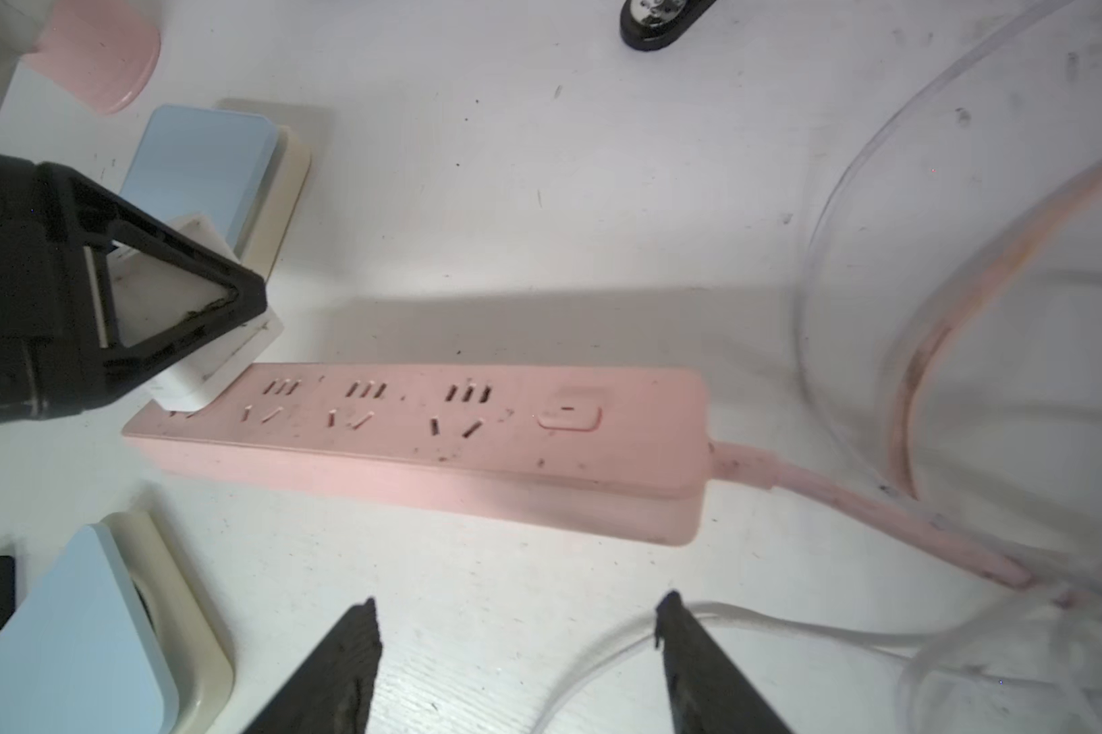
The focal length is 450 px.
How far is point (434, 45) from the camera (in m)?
0.299
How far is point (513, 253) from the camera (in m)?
0.249
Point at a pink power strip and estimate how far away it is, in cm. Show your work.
Pixel: (456, 434)
Edge pixels: (413, 506), (429, 365)
Apparent size = sqrt((429 - 413)^2 + (506 - 365)^2) = 142 px
Actual size ≈ 4.6 cm
Depth = focal length * actual size / apparent size = 450 * 4.6 / 142 = 14.6 cm
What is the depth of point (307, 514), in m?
0.258
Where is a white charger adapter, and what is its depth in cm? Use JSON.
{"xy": [208, 371], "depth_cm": 18.3}
